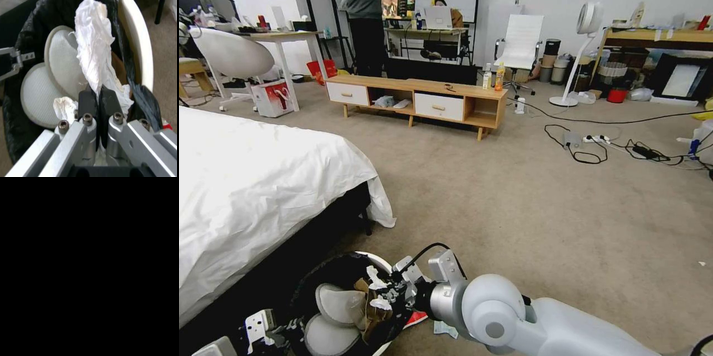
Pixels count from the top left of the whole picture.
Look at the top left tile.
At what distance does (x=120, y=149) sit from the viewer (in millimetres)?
93

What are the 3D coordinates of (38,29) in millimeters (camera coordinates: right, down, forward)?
(-112, -99, 261)

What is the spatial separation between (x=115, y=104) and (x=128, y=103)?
0.138 feet

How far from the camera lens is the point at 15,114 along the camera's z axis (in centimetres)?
23.8

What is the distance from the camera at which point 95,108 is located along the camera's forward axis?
10.4cm

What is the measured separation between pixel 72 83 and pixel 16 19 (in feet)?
1.09

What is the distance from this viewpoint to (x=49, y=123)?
0.896 feet

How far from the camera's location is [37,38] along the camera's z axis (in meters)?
0.27

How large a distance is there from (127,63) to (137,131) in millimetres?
103

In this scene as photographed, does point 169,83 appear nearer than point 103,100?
No

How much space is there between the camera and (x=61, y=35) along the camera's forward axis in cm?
25.7

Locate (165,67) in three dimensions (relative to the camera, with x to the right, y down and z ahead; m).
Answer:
(0.357, -0.073, 0.566)

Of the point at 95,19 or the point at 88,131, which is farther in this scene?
the point at 95,19

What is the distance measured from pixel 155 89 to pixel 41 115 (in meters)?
0.49

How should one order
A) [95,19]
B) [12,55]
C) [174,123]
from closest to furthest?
[95,19] < [12,55] < [174,123]

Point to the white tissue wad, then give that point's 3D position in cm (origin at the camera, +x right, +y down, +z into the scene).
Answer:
(93, 44), at (0.5, -3.2, 11.8)

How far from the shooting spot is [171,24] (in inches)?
25.65

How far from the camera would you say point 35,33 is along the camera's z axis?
0.26m
